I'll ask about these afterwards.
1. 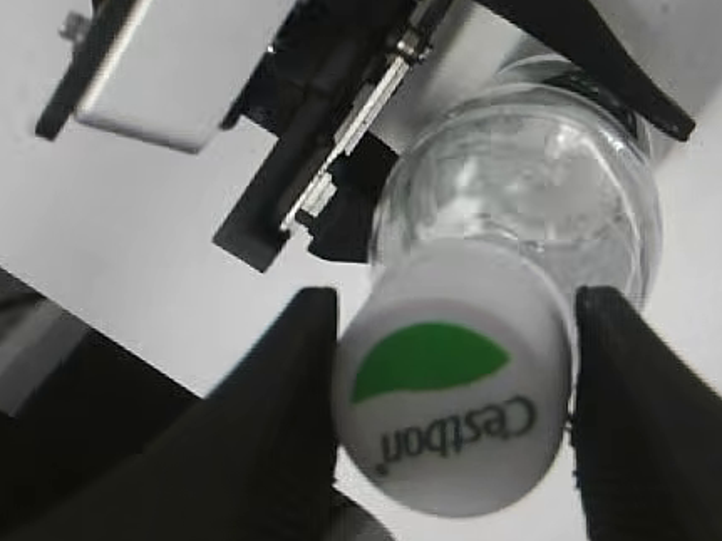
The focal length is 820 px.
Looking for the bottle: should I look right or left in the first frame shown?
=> Right
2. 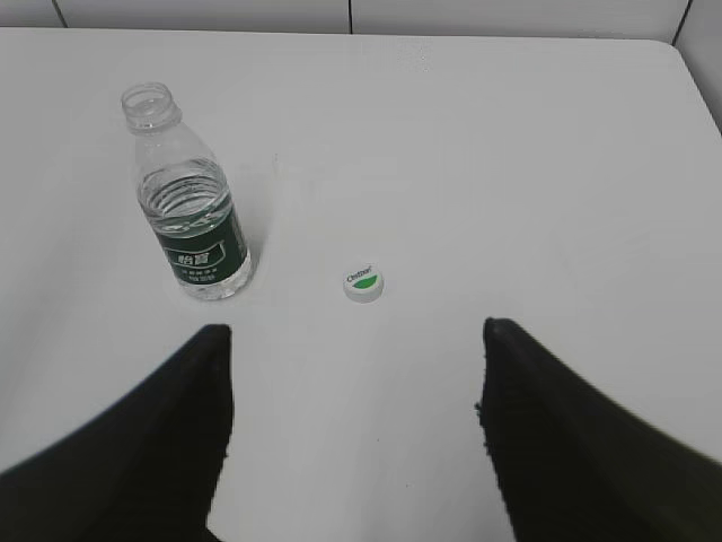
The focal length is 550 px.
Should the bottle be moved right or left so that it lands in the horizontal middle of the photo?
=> Right
